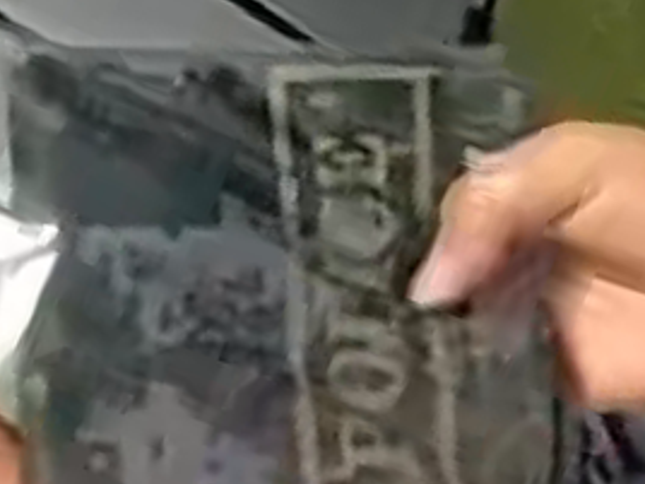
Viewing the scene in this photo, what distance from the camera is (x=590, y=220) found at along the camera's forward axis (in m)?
0.39

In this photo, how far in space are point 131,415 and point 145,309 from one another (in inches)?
0.99

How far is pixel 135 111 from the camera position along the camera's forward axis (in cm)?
39.6

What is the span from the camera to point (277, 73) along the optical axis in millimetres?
397

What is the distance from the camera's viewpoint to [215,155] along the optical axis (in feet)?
1.29

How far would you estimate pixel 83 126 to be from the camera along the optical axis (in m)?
0.39

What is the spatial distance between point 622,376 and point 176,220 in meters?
0.12

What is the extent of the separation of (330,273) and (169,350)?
0.142 feet

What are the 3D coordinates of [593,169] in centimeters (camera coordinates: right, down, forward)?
(6.5, -1.7, 38.9)

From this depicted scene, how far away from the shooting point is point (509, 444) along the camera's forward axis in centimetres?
39.3

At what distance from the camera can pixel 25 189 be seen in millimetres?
385

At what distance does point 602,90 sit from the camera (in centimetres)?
51.9

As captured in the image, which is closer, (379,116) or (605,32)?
(379,116)

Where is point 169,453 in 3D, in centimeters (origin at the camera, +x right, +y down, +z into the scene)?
(-3.6, 4.9, 37.8)

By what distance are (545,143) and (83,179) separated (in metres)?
0.11

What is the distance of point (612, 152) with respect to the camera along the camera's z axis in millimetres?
393

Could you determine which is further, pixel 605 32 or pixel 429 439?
pixel 605 32

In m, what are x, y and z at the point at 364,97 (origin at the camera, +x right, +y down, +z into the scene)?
(0.010, -0.036, 0.397)

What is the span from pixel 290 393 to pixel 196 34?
0.24 meters
